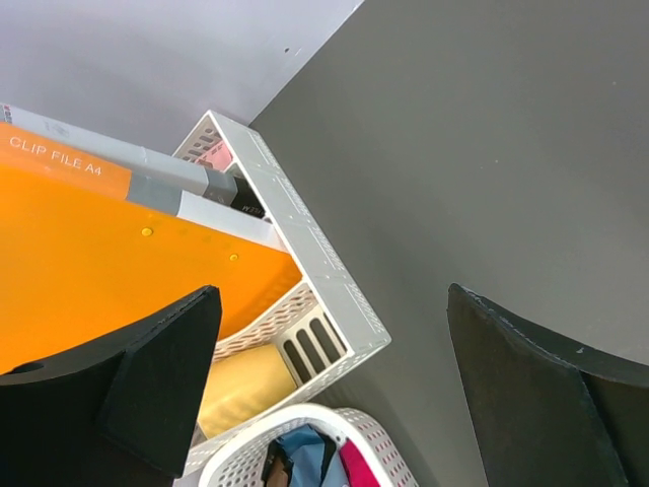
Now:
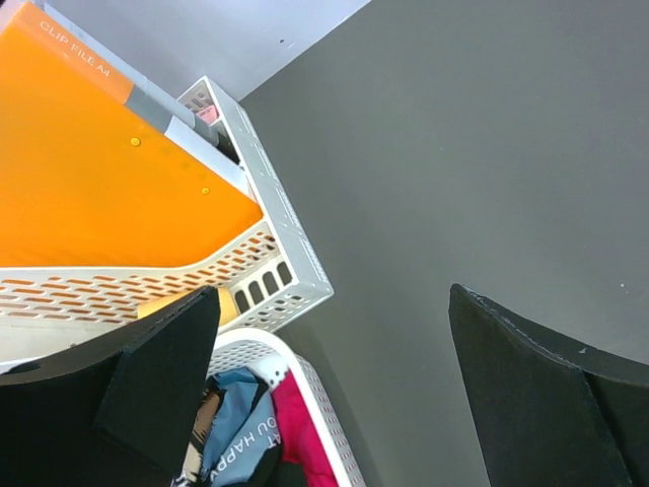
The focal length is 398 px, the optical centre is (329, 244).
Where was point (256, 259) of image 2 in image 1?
[299, 310]
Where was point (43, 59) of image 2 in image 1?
[22, 180]
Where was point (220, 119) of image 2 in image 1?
[234, 161]
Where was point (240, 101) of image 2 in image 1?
[252, 124]
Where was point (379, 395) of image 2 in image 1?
[459, 453]
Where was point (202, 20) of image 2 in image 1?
[193, 50]
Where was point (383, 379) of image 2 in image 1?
[461, 436]
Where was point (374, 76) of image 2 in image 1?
[401, 77]
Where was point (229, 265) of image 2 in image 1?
[272, 323]
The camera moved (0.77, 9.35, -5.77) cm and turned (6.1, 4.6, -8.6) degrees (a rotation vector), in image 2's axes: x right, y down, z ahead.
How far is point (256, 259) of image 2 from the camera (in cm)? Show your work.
In image 1: (299, 310)
Lens distortion: small
With the camera's turn undone = (299, 310) rotated by (-6.1, -4.6, 8.6) degrees = (252, 347)
Parallax in y = 347 - 259 = 88 px
Pixels from centre = 347 - 244 = 103 px
Depth = (focal length * move down - pixels from centre * move ahead) / parallax = (398 * 9.35 - 103 * (-5.77)) / 88 = (3721.3 - (-594.31)) / 88 = 4315.61 / 88 = 49.0 cm
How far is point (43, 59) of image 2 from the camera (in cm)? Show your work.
In image 1: (22, 180)
Lens distortion: small
With the camera's turn undone = (22, 180) rotated by (-6.1, -4.6, 8.6) degrees = (-15, 170)
Parallax in y = 170 - 59 = 111 px
Pixels from centre = 170 - 244 = -74 px
Depth = (focal length * move down - pixels from centre * move ahead) / parallax = (398 * 9.35 - (-74) * (-5.77)) / 111 = (3721.3 - 426.98) / 111 = 3294.32 / 111 = 29.7 cm
